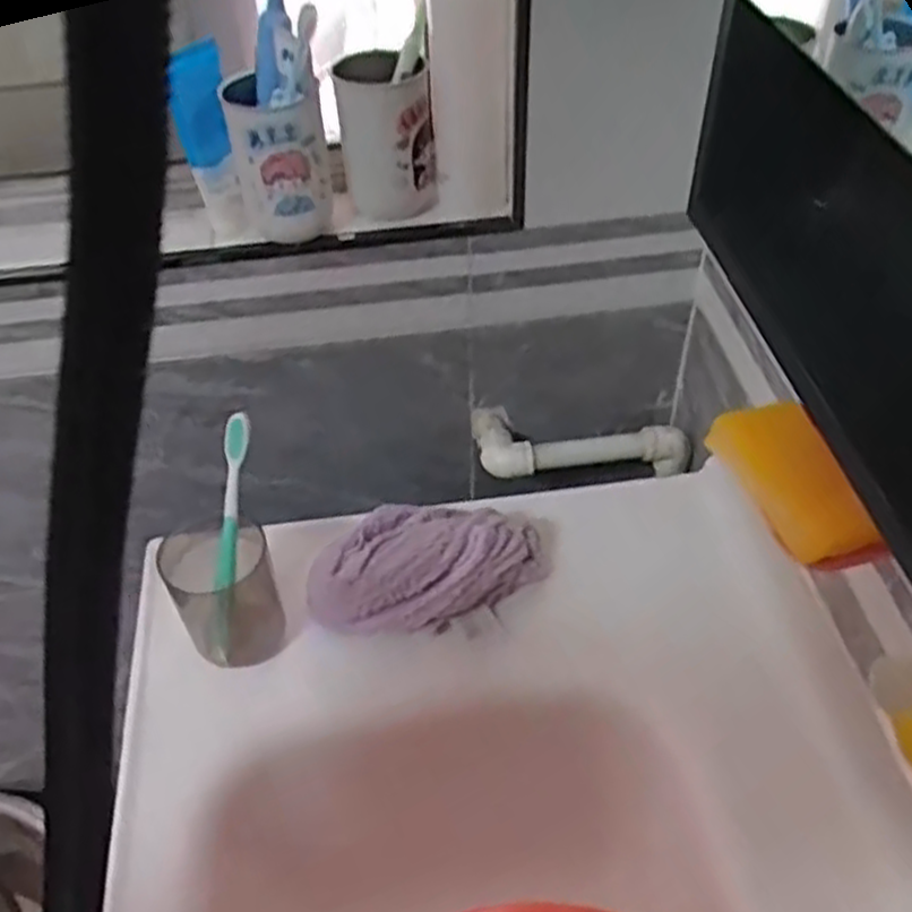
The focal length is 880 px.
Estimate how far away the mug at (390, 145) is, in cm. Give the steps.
Opposite edges: (378, 49), (391, 221)
Physical size ≈ 15.2 cm
Apparent size = √((391 - 378)² + (221 - 49)²) = 172 px
Distance from the camera = focal length · physical size / apparent size = 880 · 15.2 / 172 = 77.8 cm
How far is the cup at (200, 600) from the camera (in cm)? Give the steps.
Opposite edges: (207, 522), (242, 667)
Physical size ≈ 11.3 cm
Apparent size = √((242 - 207)² + (667 - 522)²) = 149 px
Distance from the camera = focal length · physical size / apparent size = 880 · 11.3 / 149 = 66.7 cm
